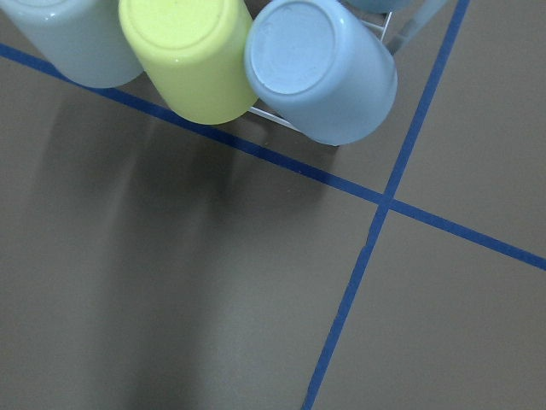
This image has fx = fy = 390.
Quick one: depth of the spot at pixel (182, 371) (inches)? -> Estimated at 13.5 in.
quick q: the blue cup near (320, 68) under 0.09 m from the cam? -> no
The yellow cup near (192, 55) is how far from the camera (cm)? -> It's roughly 18.2 cm from the lens.
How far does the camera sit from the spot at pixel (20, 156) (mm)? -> Approximately 331 mm.
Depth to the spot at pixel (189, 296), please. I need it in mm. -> Approximately 343 mm.
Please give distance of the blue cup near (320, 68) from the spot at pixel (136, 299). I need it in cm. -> ~25.6 cm
